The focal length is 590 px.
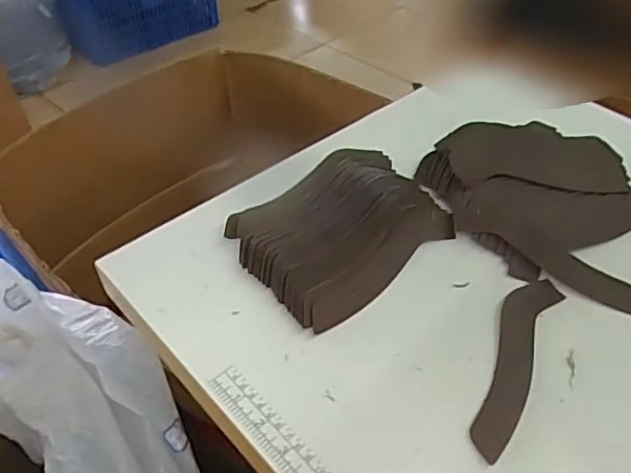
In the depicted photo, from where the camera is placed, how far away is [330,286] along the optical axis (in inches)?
17.96

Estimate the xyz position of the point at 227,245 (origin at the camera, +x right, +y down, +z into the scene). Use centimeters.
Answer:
(-7.5, 0.8, 51.1)

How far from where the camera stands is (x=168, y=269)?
497 millimetres

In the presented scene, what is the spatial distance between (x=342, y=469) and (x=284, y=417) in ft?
0.173

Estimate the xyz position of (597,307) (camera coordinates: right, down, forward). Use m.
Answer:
(0.221, 0.056, 0.454)

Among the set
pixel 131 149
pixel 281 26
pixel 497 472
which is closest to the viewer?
pixel 497 472

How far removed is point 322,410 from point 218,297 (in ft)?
0.422

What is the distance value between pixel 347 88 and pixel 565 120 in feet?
1.411

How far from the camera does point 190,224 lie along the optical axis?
1.748 ft

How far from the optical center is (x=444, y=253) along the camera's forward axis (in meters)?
0.500

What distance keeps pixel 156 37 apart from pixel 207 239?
6.778 ft

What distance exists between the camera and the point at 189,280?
0.487m

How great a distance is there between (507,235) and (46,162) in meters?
0.695

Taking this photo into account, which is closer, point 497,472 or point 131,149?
point 497,472

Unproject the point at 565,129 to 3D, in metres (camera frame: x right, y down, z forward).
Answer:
(0.263, -0.113, 0.611)

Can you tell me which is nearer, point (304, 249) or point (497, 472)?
point (497, 472)

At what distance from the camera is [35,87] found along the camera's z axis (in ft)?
7.177

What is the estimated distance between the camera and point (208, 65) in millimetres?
1053

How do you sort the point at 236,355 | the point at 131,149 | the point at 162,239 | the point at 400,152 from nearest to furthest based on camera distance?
the point at 236,355 → the point at 162,239 → the point at 400,152 → the point at 131,149

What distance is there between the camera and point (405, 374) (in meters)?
0.420

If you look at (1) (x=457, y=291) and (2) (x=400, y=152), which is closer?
(1) (x=457, y=291)

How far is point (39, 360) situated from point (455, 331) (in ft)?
1.301

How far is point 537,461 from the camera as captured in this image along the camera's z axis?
14.70 inches
